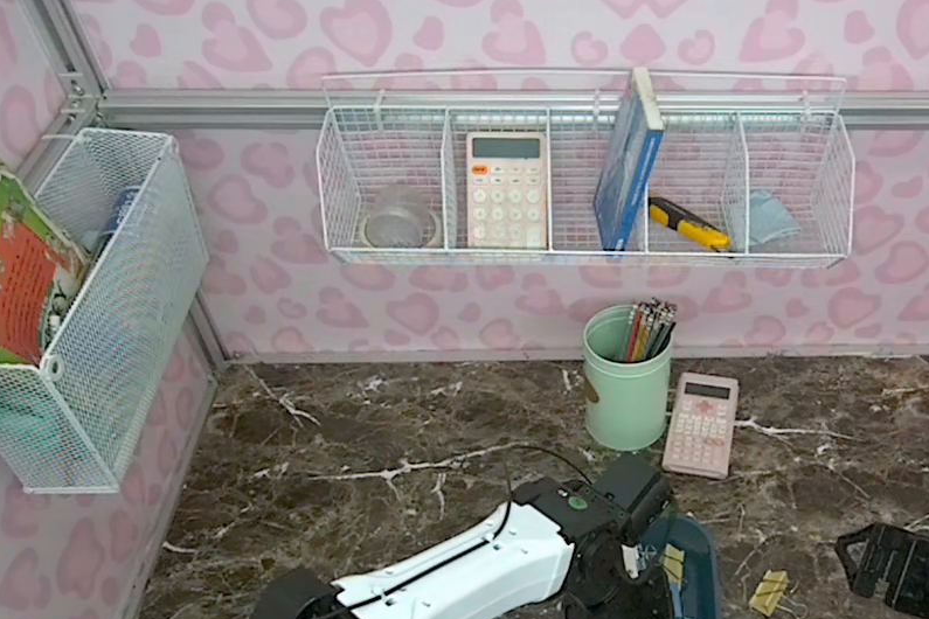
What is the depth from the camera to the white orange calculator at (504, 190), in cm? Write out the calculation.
Edge pixels: (504, 131), (504, 250)
Physical size ~ 12.8 cm
Size in pixels = 250 - 131 = 119 px
Focal length ~ 870 px
Distance from the camera = focal length * physical size / size in pixels = 870 * 12.8 / 119 = 93.6 cm
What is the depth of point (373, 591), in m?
0.519
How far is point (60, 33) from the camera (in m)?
0.883
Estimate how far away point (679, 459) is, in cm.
110.1
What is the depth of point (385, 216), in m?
0.958
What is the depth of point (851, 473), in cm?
110.3
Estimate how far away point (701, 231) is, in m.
0.969
